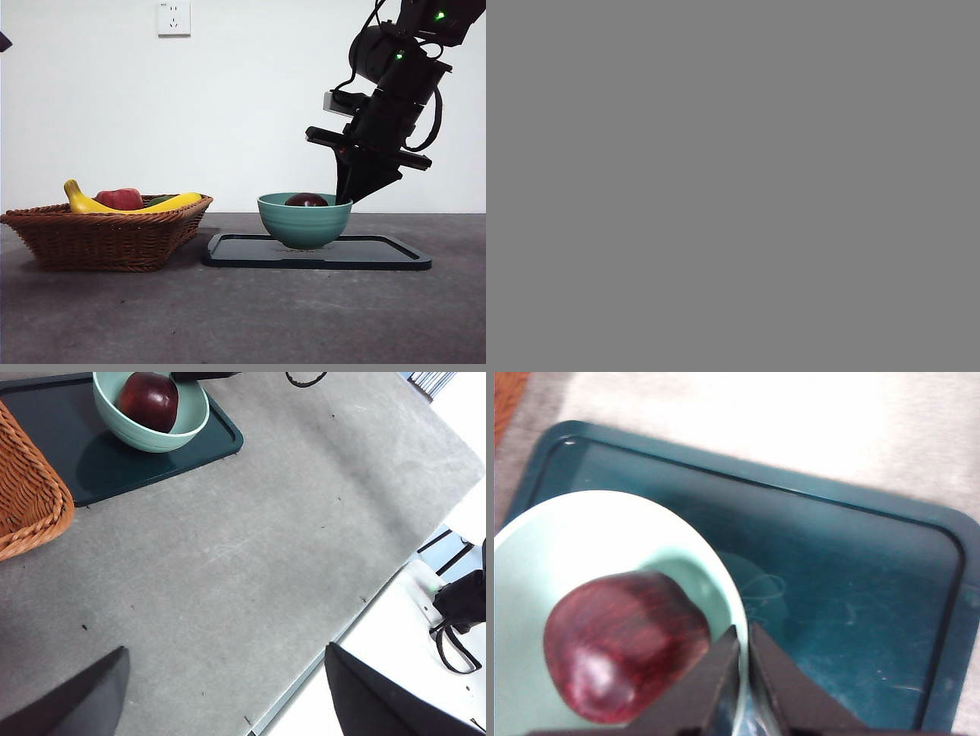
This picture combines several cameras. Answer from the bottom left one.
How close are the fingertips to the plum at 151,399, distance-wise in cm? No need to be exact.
34 centimeters
